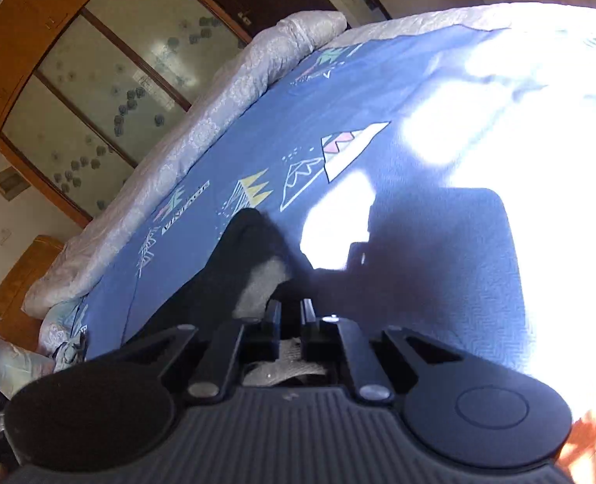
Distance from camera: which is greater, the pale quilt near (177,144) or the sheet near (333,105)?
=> pale quilt
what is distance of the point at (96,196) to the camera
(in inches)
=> 76.9
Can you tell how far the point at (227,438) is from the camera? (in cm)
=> 4.3
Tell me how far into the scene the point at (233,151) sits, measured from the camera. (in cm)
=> 57.1
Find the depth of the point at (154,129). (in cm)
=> 183.0
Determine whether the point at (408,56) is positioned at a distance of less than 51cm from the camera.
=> yes
